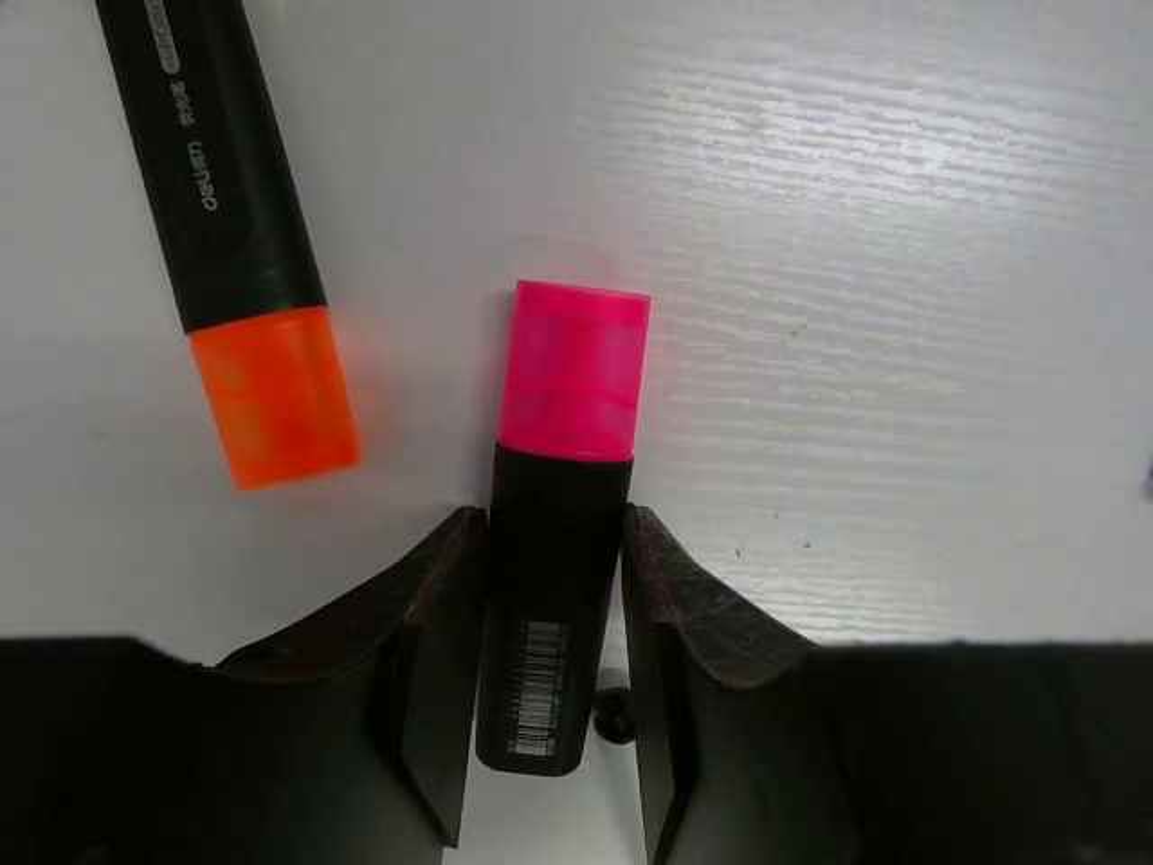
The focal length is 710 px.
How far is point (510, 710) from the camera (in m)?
0.14
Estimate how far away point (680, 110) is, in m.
0.14
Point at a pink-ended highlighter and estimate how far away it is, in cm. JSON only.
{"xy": [562, 469], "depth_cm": 13.2}
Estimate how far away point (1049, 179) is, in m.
0.14
